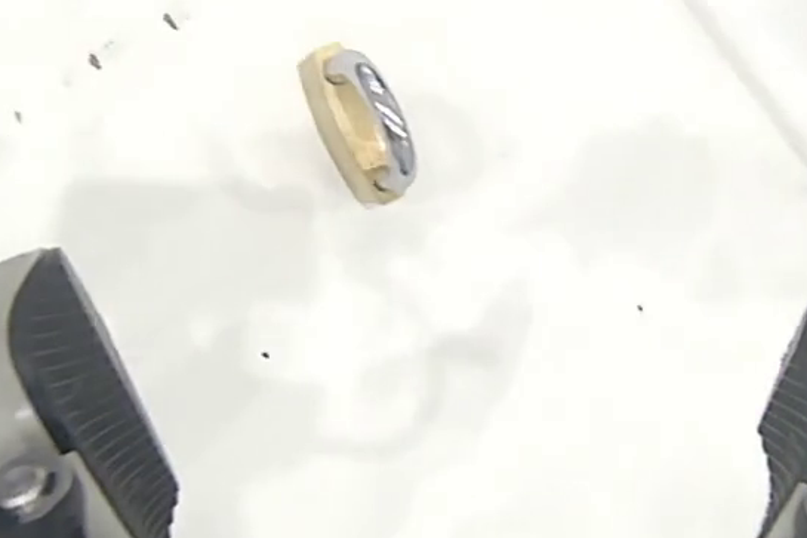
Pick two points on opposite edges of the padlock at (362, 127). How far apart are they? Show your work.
Physical size ≈ 4.8 cm
Opposite edges: (323, 47), (398, 198)
Size in the image = √((398 - 323)² + (198 - 47)²) = 169 px
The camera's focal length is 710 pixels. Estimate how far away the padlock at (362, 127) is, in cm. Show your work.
Depth = focal length × physical size / size in the image = 710 × 4.8 / 169 = 20.2 cm
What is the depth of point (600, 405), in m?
0.27
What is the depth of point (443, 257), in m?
0.24
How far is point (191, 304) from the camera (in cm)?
21.6
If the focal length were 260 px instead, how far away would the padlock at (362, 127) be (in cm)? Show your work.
Depth = focal length × physical size / size in the image = 260 × 4.8 / 169 = 7.4 cm
